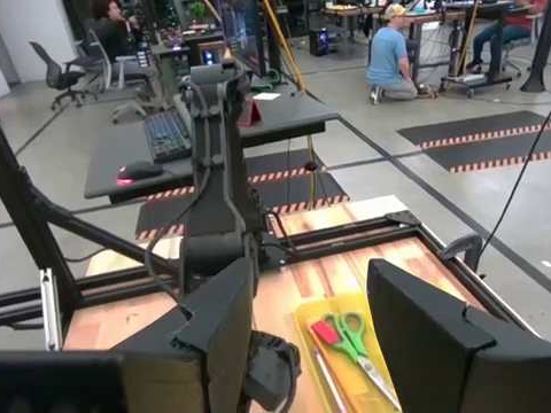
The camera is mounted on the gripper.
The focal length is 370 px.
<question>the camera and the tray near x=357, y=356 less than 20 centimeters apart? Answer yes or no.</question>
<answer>no</answer>
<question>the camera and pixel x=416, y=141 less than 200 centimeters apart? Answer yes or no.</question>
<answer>no</answer>
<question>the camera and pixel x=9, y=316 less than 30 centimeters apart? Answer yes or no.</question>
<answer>no</answer>
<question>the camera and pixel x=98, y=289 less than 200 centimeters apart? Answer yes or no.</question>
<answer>yes</answer>
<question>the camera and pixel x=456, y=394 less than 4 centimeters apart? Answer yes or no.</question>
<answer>no</answer>
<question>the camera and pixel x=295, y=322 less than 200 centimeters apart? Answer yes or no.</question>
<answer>yes</answer>
